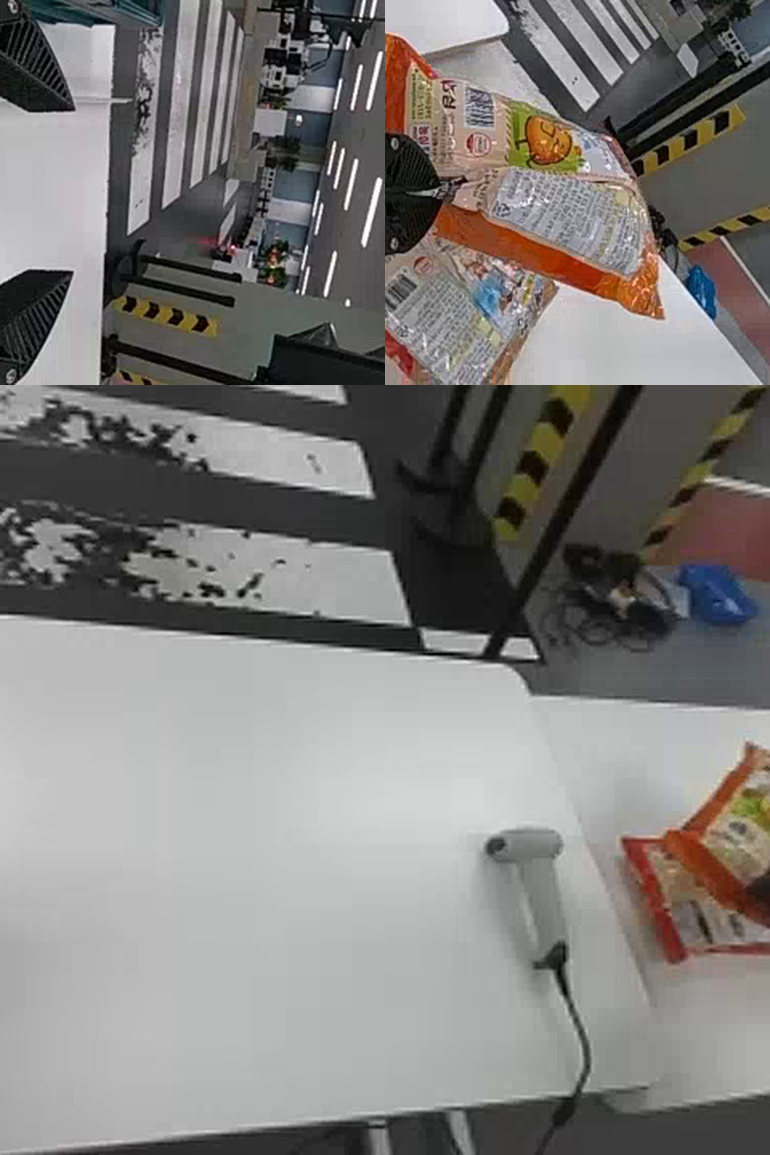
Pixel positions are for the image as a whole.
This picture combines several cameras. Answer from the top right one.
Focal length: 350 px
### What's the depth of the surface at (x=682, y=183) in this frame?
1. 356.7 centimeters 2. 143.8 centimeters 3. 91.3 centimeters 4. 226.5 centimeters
4

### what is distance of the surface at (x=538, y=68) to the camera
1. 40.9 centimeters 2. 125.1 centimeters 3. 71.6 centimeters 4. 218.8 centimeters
4

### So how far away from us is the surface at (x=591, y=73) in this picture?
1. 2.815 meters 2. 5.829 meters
1

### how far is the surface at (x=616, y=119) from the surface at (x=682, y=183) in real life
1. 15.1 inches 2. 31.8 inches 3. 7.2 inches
2

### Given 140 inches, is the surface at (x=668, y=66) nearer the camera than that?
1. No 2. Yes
1

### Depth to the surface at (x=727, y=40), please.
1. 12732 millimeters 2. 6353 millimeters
1

